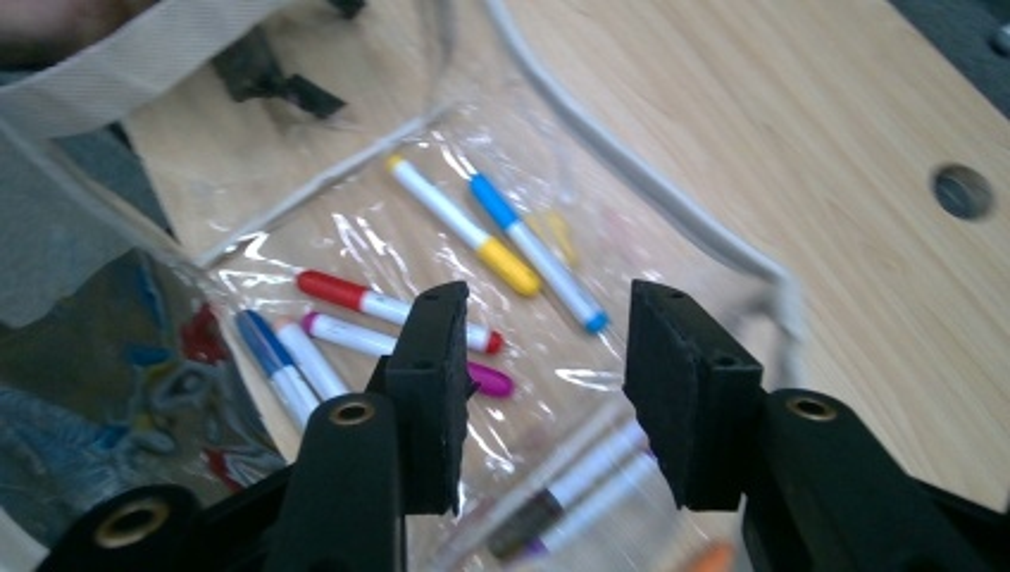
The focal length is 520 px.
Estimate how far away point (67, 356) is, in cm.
36.0
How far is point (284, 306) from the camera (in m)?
0.329
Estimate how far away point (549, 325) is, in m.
0.336
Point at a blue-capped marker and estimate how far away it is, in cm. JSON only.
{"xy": [584, 306], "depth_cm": 32.7}
